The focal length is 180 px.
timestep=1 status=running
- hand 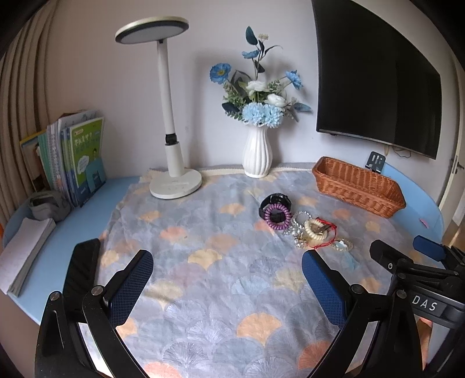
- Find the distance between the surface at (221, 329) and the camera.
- I'd estimate 188 millimetres.
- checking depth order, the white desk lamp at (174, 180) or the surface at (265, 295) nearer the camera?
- The surface at (265, 295) is closer to the camera.
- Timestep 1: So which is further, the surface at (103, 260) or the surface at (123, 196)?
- That's the surface at (123, 196).
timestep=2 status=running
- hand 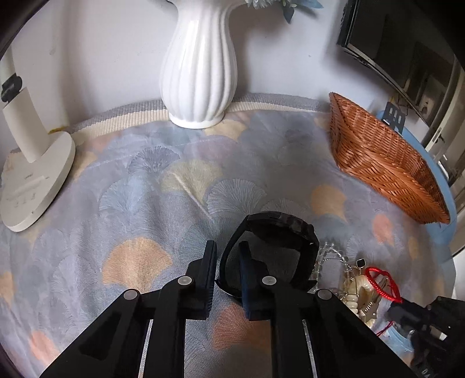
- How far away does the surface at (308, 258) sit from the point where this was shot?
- 110 millimetres.
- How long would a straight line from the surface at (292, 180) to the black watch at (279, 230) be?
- roughly 87 millimetres
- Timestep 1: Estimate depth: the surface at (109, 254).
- 288 millimetres or so.
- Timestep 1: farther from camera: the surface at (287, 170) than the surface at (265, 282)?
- yes
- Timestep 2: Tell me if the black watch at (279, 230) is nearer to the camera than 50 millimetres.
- no
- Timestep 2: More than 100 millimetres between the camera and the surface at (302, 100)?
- yes
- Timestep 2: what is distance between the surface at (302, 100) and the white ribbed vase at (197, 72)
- About 255 millimetres, straight-line.
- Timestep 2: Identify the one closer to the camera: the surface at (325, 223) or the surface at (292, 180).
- The surface at (325, 223).
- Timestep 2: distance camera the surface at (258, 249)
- Roughly 135 millimetres from the viewpoint.
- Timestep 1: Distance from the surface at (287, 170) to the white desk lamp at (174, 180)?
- approx 361 millimetres
